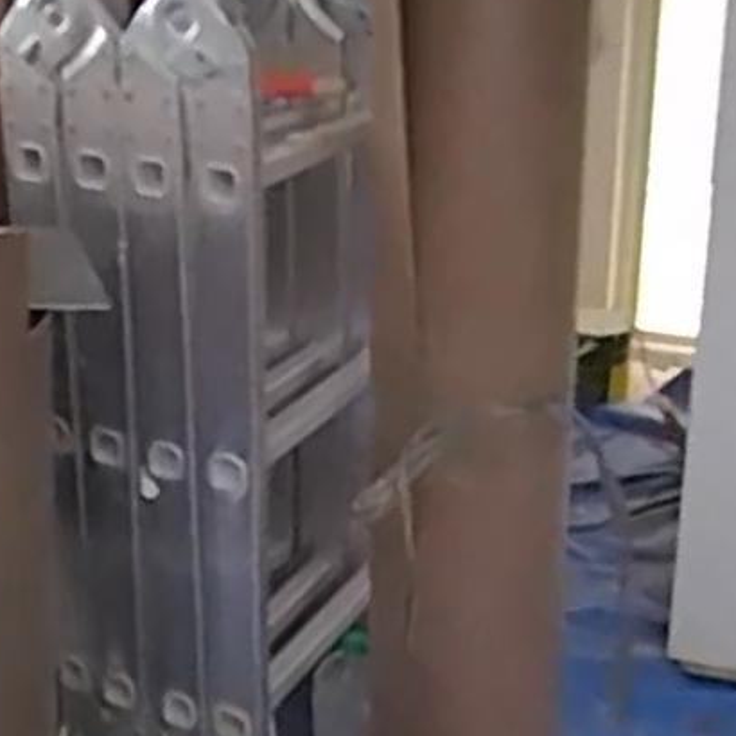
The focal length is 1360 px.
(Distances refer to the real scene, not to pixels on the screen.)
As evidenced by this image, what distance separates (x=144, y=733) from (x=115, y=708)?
0.137ft

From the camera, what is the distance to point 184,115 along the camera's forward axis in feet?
3.79

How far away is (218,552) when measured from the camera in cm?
132.0

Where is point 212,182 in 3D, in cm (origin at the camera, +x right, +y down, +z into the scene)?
(-13.5, -16.2, 117.0)

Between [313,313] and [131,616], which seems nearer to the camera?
[131,616]

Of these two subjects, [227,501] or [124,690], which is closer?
[227,501]

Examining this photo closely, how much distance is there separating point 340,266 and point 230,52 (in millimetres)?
455

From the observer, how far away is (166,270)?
122.3 centimetres

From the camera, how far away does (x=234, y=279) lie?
119.9 cm

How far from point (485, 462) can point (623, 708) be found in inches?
30.60

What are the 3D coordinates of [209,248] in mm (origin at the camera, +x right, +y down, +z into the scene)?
(-142, -106, 1202)

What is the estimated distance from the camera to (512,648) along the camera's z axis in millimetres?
1239

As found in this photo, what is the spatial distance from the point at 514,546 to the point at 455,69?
41.6 centimetres

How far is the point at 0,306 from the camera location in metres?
0.99

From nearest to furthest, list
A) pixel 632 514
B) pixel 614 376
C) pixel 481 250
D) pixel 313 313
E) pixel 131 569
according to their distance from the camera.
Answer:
pixel 481 250 < pixel 131 569 < pixel 313 313 < pixel 632 514 < pixel 614 376

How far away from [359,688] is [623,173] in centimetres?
138.0

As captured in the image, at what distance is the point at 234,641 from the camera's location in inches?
53.26

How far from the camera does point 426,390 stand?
3.937 feet

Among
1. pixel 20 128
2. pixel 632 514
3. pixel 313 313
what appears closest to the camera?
pixel 20 128

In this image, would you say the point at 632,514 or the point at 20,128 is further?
the point at 632,514

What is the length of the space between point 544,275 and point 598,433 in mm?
1526

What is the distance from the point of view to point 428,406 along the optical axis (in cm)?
120.9

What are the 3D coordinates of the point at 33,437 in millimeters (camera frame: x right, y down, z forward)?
(-253, 52, 1014)
